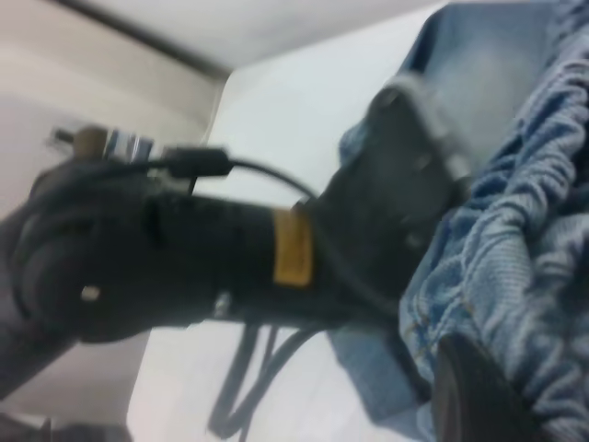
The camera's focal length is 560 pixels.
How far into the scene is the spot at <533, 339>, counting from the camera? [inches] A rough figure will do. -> 4 inches
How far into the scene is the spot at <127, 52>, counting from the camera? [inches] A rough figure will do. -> 36 inches
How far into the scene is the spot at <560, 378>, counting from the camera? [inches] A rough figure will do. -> 4 inches
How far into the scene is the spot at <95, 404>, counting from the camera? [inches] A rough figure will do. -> 91 inches
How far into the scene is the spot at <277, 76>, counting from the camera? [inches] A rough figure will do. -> 27 inches
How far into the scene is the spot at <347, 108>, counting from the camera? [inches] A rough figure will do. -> 21 inches
